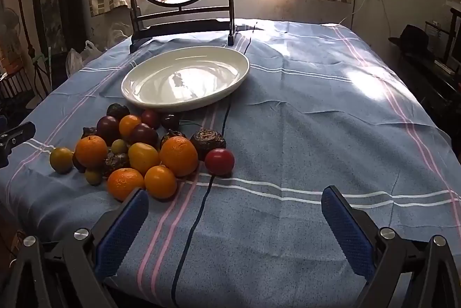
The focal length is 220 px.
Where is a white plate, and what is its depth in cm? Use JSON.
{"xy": [185, 78], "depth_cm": 42.2}
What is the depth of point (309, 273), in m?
0.140
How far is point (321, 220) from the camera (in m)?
0.183
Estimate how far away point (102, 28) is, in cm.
132.6
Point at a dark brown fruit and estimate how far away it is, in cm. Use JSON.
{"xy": [142, 133], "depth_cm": 26.3}
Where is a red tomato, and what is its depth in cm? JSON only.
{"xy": [220, 160], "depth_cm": 23.2}
